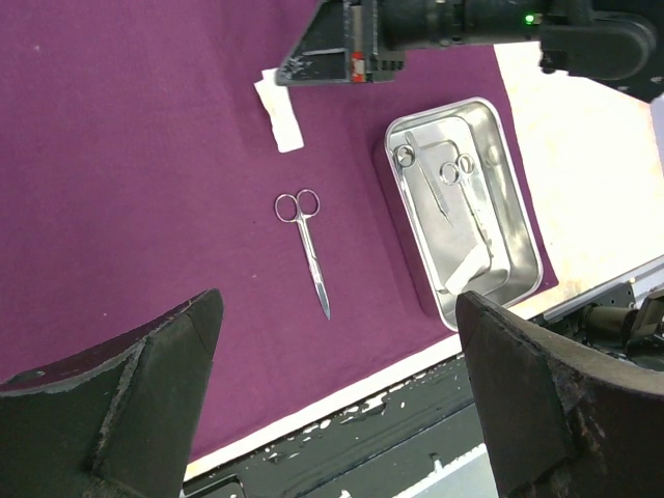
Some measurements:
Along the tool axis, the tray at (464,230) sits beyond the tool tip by 260 mm.
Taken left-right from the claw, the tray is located 153 mm to the right.
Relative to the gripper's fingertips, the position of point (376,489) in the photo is lower.
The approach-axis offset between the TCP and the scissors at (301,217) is 216 mm.
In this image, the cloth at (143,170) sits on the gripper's left.
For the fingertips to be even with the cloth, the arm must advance 208 mm.
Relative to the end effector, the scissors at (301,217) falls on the left.
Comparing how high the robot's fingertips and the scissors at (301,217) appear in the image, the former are lower.
